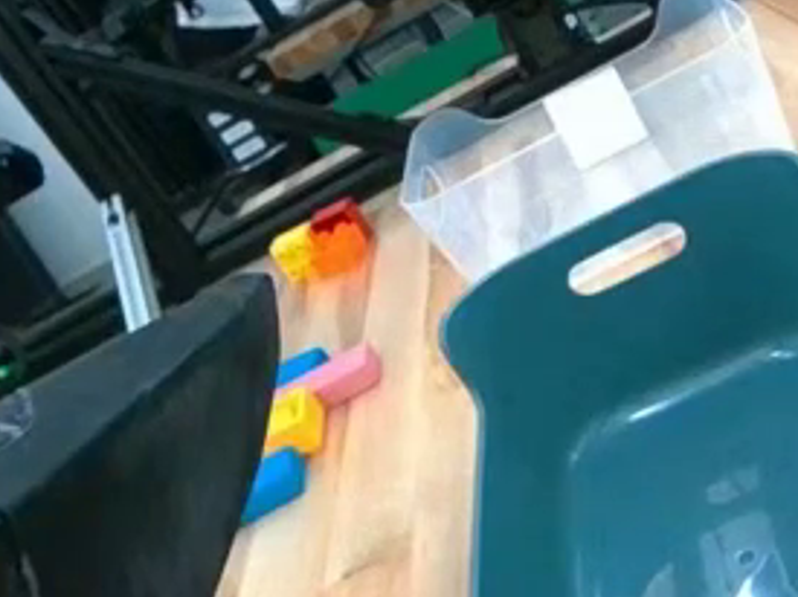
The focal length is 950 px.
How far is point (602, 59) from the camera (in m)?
0.751
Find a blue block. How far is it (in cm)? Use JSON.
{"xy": [282, 491], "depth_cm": 45.4}
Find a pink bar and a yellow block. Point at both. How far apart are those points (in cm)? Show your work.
Pink bar: at (349, 372), depth ≈ 50.8 cm
Yellow block: at (297, 415), depth ≈ 48.4 cm
Difference across the image ≈ 2.9 cm
Depth difference = 50.8 − 48.4 = 2.4 cm
Total distance = √(difference across the image² + depth difference²) = √(2.9² + 2.4²) = 3.8 cm
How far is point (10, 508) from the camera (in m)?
0.058
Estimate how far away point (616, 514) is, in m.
0.333
